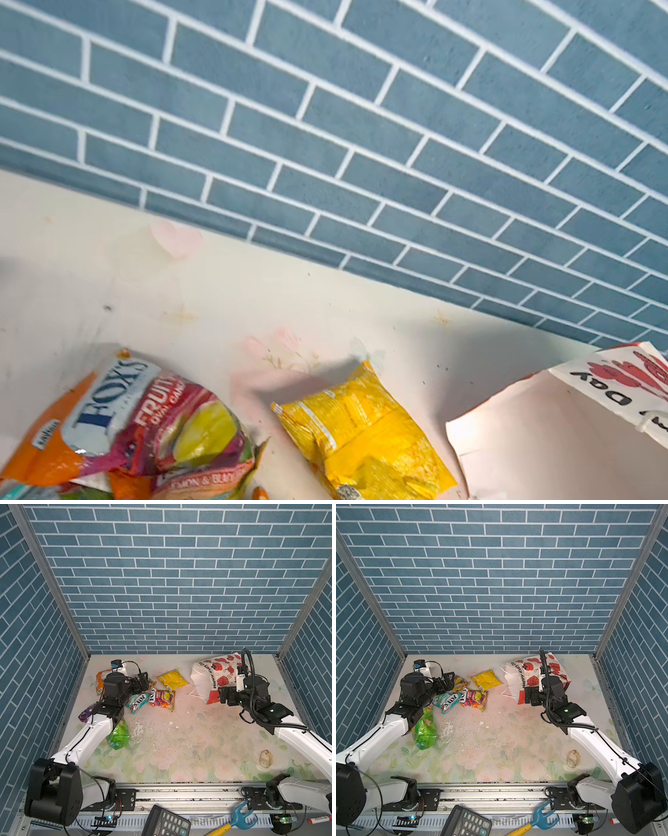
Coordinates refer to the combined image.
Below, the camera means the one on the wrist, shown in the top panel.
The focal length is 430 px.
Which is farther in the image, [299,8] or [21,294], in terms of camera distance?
[299,8]

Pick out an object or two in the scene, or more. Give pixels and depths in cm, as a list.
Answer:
- yellow packet [366, 453]: 32.0 cm

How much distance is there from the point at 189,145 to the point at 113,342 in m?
0.193

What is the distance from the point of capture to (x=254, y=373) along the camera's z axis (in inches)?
14.19

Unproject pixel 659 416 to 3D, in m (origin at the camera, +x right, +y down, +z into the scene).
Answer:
(0.233, 0.113, 0.313)

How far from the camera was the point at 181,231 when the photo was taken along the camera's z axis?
0.434m

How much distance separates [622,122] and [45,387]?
1.831ft

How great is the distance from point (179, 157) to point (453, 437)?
14.75 inches

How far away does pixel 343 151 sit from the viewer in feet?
1.468

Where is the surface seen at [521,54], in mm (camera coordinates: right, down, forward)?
(161, -156, 410)

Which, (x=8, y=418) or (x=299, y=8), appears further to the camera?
(x=299, y=8)

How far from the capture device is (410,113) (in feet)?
1.421

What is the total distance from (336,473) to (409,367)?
18.3 centimetres

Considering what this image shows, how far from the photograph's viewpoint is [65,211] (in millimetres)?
384

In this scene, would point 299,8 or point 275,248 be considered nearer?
point 299,8

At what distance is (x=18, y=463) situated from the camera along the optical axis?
196mm

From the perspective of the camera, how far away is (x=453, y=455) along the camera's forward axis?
16.06 inches

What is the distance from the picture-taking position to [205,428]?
0.839 ft
